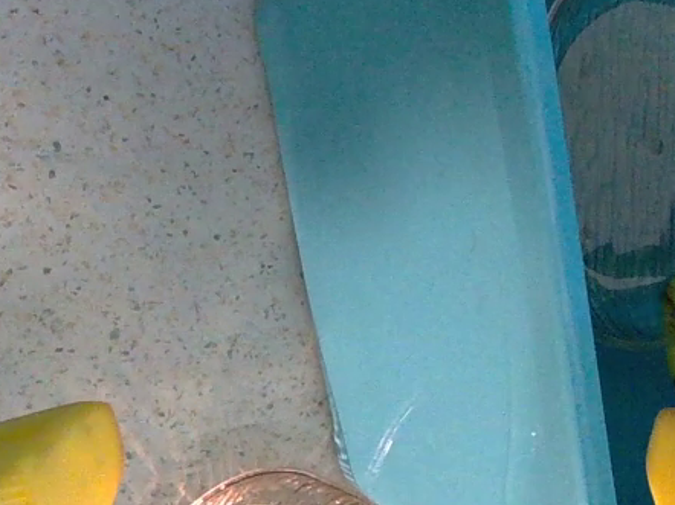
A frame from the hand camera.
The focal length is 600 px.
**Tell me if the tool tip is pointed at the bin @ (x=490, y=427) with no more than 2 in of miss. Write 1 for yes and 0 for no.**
0

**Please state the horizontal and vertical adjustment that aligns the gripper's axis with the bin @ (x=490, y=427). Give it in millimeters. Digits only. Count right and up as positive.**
35, -74

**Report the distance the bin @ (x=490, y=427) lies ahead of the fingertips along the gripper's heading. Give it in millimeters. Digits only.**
73

